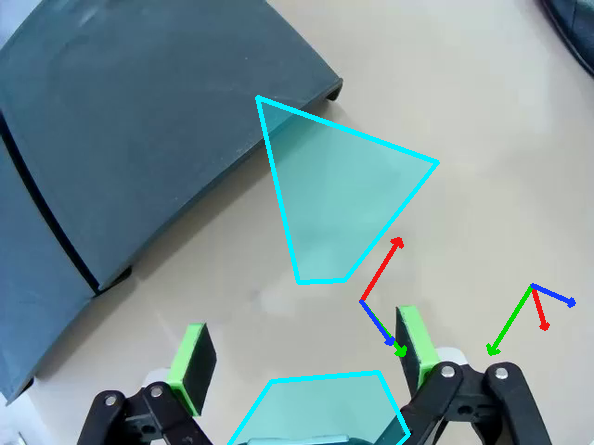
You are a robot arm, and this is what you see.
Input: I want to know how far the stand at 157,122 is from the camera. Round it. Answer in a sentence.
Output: The stand at 157,122 sits 20 cm from the camera.
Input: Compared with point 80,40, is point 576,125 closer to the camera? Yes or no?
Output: no
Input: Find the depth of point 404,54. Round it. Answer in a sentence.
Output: The range from the camera to point 404,54 is 25 cm.
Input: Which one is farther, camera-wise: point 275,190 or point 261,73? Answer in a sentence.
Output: Measured from the camera, the farther of point 275,190 and point 261,73 is point 275,190.
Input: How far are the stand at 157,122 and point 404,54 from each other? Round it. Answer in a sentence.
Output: As the crow flies, the stand at 157,122 to point 404,54 is 20 cm.
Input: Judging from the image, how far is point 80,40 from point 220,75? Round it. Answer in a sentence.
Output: The distance of point 80,40 from point 220,75 is about 13 cm.
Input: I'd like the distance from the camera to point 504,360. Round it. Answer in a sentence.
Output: Point 504,360 is at a depth of 21 cm.
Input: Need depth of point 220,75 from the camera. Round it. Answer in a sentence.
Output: The depth of point 220,75 is 20 cm.
